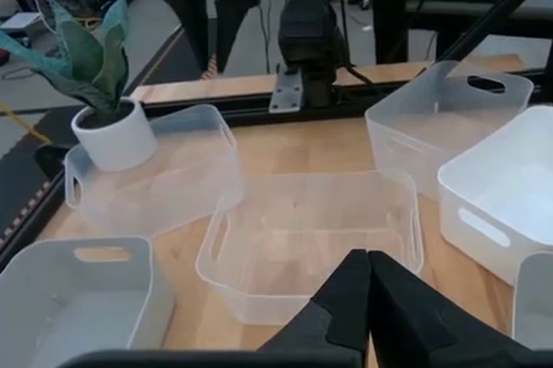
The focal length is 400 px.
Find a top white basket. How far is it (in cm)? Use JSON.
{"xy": [144, 200], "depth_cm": 54.7}
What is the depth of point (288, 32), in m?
0.555
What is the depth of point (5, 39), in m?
0.486
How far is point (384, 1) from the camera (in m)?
0.827
